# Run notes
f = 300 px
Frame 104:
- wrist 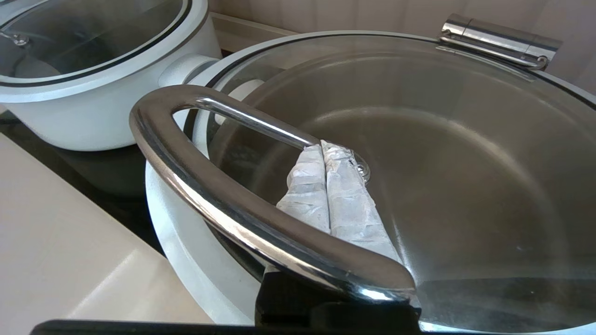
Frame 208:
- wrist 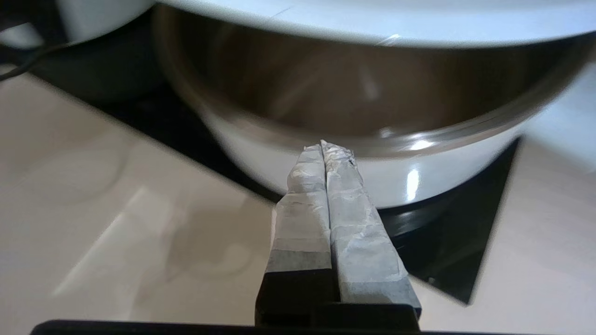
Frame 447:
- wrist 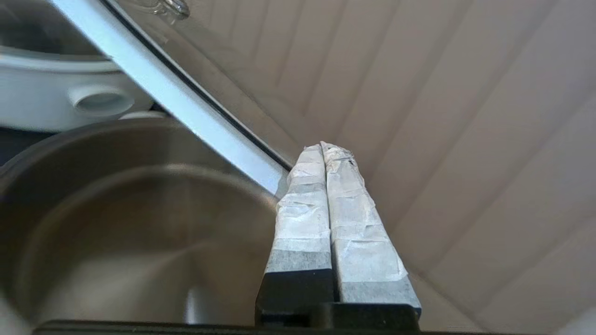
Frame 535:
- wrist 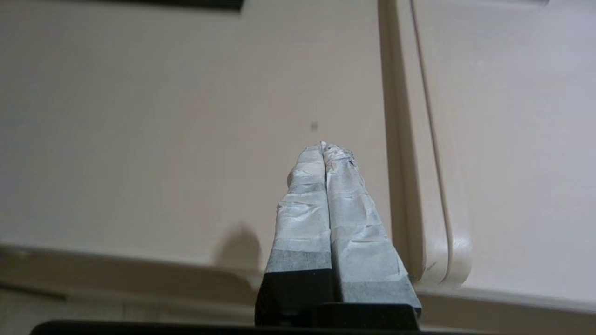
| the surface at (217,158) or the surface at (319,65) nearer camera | the surface at (217,158) |
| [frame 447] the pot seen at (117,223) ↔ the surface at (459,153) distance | 16.7 inches |
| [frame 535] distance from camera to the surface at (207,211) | 9.1 inches |
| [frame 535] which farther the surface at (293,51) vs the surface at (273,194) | the surface at (293,51) |
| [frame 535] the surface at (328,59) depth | 11.8 inches |
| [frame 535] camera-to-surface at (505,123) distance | 10.9 inches |
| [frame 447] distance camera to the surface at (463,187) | 14.8 inches |
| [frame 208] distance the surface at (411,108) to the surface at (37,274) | 14.7 inches |
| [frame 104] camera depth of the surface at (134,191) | 14.8 inches |
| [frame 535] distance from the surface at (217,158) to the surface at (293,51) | 5.4 inches |
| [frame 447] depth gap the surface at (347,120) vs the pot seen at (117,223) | 4.5 inches |
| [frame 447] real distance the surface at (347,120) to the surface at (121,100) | 14.0 inches |
